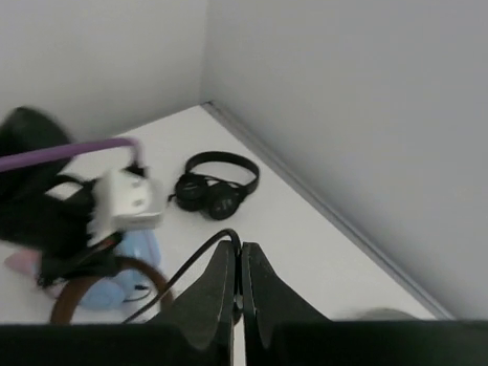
If the headphones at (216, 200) tows the brown leather-look headband behind it, which way is the pair heading in the image, right or left?
1: left
2: right
2

Sweeping across the image from its left edge, which of the brown leather-look headband or the headphones would the gripper draw level with first?
1: the headphones
2: the brown leather-look headband
2

Sorting the brown leather-look headband and the headphones by pixel row counted from the top, largest first, which ends up first in the list: the brown leather-look headband or the headphones?
1: the headphones
2: the brown leather-look headband
2

Adding atmospheric haze in post, where far objects fade toward gray, which of the brown leather-look headband or the headphones would fade more toward gray?
1: the brown leather-look headband
2: the headphones
2

